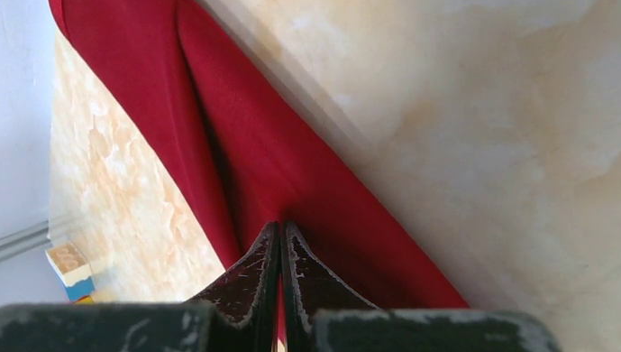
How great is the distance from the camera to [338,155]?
0.125 metres

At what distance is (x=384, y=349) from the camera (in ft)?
0.103

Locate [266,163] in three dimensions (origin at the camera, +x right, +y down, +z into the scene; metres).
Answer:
(-0.015, -0.004, 0.134)

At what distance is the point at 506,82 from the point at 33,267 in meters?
0.792

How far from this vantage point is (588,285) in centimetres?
8.7

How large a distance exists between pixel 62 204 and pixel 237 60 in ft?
1.469

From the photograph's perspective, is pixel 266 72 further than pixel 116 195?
No

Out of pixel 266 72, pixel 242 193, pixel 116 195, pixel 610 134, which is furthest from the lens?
pixel 116 195

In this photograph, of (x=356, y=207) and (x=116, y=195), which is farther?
(x=116, y=195)

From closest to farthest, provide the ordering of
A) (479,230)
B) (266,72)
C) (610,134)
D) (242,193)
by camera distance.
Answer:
1. (610,134)
2. (479,230)
3. (266,72)
4. (242,193)

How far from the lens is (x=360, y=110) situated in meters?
0.113

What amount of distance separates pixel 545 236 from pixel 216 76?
108 millimetres

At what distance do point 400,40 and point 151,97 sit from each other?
0.123 metres

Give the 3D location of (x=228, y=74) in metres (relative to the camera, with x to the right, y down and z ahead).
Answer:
(-0.028, -0.035, 0.132)

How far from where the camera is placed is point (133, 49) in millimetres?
168

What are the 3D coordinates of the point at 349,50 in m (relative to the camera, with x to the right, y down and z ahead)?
(0.011, -0.035, 0.109)

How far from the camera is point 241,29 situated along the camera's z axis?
0.136 meters

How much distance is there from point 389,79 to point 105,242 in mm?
362

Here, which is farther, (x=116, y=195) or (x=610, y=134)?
(x=116, y=195)

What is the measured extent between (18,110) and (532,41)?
437 mm

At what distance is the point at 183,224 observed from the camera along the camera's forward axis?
226mm

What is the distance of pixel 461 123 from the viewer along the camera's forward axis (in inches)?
3.71

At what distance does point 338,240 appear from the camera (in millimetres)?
125
